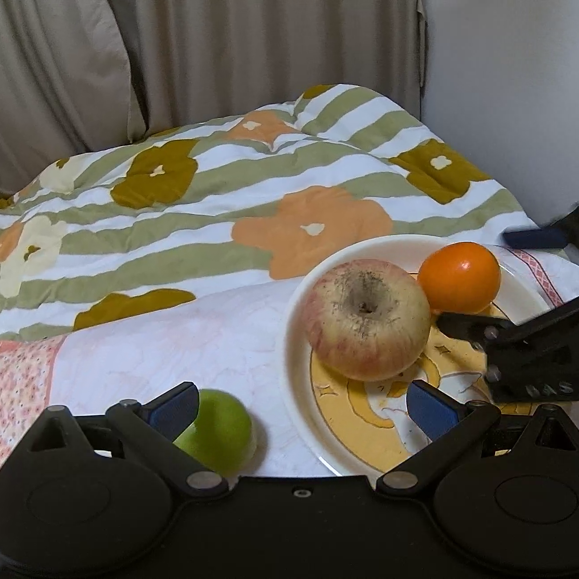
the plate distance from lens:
18.9 cm
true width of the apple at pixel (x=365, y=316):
6.9 cm
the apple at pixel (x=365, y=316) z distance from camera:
16.8 cm
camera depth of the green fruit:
15.6 cm
